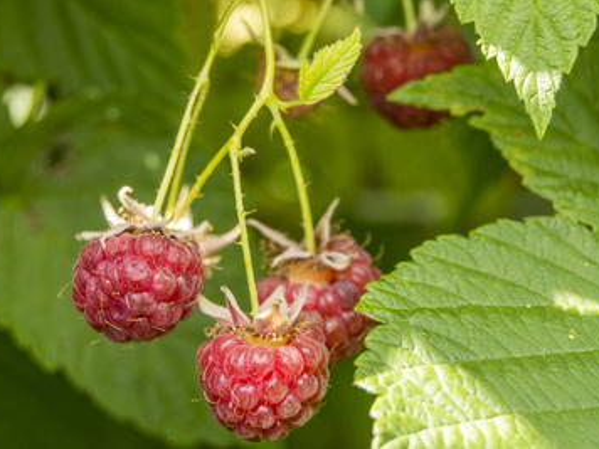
Give the depth of the green leaf near (328, 69) relative to the camera. Measure in centimeters. Format: JSON
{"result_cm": 21.2}
Which of the ripe red raspberry near (325, 285) or point (142, 9) is the shorter distance from the camera? Format: JSON
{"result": "ripe red raspberry near (325, 285)"}
Please tell me the depth of point (586, 268) as seen from the camera. Measure in centimeters. Format: JSON
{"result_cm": 22.0}
